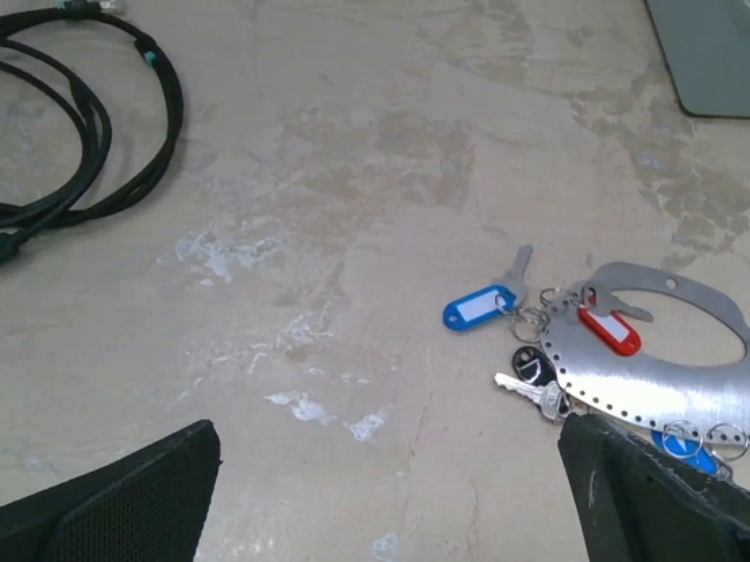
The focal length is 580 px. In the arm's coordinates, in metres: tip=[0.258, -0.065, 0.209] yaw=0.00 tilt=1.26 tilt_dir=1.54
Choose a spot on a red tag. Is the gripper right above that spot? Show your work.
Red tag: at (607, 326)
Where the gripper would land: (379, 511)
Offset right in the image ~ 0.146 m
Offset up in the image ~ 0.118 m
Image right, in the arm's axes = (cos(yaw), sin(yaw)) = (cos(0.00), sin(0.00)) = (1.000, 0.000)
Image up, in the arm's axes = (-sin(yaw), cos(yaw)) = (0.000, 1.000)
Move = offset right * image right + offset up * image up = 0.146 * (1.000, 0.000) + 0.118 * (0.000, 1.000) = (0.146, 0.118) m
Target = tip + move = (0.258, -0.065) + (0.146, 0.118) = (0.404, 0.053) m
Length of the move = sqrt(0.146**2 + 0.118**2) = 0.188 m
Lined up (within 0.02 m)? 0.188 >= 0.02, so no
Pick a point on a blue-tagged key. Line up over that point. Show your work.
Blue-tagged key: at (501, 297)
Where the gripper would land: (379, 511)
Offset right in the image ~ 0.074 m
Offset up in the image ~ 0.134 m
Image right, in the arm's axes = (cos(yaw), sin(yaw)) = (cos(0.00), sin(0.00)) = (1.000, 0.000)
Image up, in the arm's axes = (-sin(yaw), cos(yaw)) = (0.000, 1.000)
Move = offset right * image right + offset up * image up = 0.074 * (1.000, 0.000) + 0.134 * (0.000, 1.000) = (0.074, 0.134) m
Target = tip + move = (0.258, -0.065) + (0.074, 0.134) = (0.332, 0.069) m
Length of the move = sqrt(0.074**2 + 0.134**2) = 0.153 m
Lined up before moving (within 0.02 m)? 0.153 >= 0.02, so no
